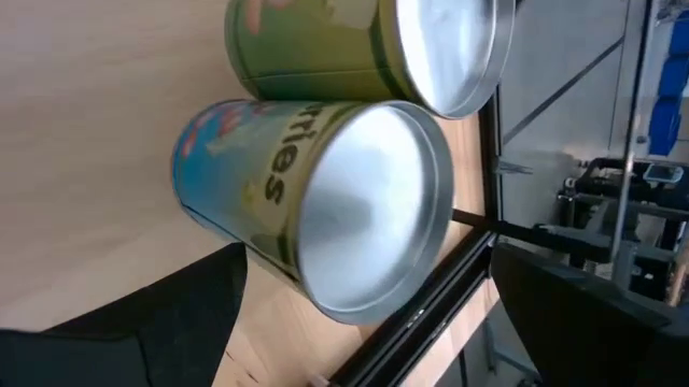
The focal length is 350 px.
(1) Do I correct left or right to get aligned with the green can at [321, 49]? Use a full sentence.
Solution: The side of the gripper that the green can at [321, 49] is on is the left.
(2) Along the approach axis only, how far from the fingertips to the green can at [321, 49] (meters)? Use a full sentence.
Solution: Moving straight along its axis, the tool tip reaches the level of the green can at [321, 49] after 0.034 meters.
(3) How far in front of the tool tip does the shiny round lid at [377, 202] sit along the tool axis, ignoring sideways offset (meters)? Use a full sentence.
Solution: In the pointing direction, the distance still to close between the jaws and the shiny round lid at [377, 202] is 0.008 meters.
